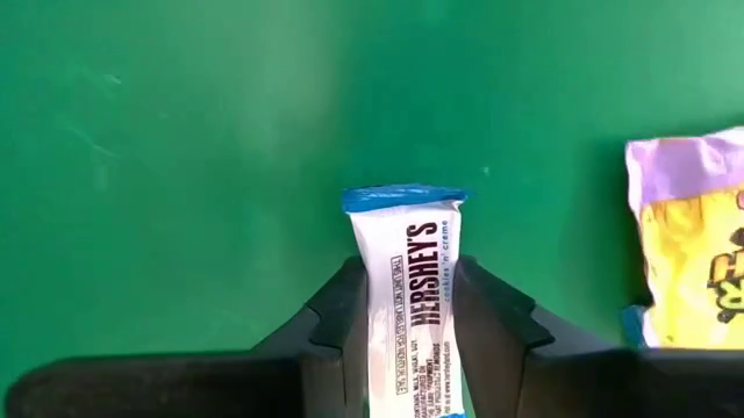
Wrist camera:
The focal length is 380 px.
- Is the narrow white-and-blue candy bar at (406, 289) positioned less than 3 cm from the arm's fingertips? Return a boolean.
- True
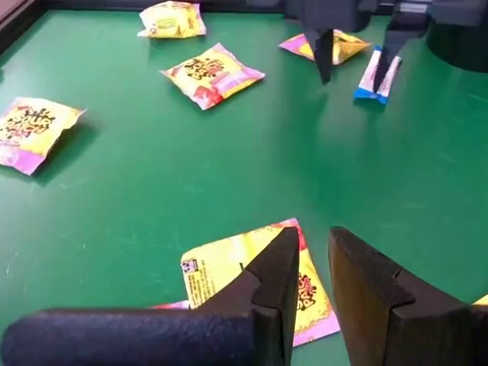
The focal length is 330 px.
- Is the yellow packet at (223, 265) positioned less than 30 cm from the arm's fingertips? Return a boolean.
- True
